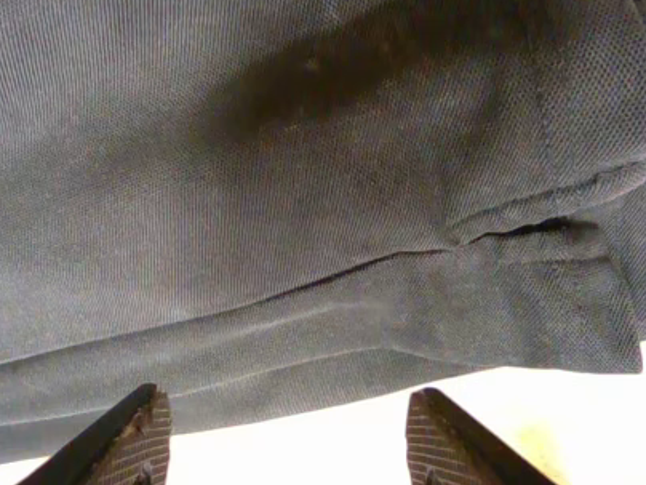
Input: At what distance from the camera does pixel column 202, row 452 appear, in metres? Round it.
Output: about 0.25 m
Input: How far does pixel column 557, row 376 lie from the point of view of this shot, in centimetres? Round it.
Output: about 20 cm
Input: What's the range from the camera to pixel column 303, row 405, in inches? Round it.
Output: about 8 in
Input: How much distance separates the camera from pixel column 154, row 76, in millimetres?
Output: about 130 mm
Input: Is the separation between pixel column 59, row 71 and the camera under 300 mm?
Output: yes
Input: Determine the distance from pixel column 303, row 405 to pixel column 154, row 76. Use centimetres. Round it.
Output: about 14 cm
